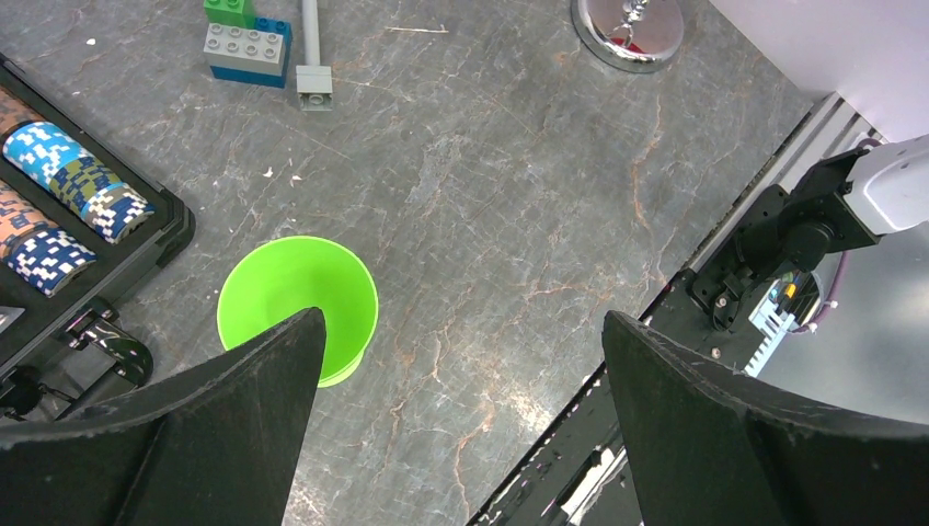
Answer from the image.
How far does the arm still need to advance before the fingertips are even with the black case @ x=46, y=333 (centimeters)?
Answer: 8.9cm
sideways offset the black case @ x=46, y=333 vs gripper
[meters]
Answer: left 0.288m
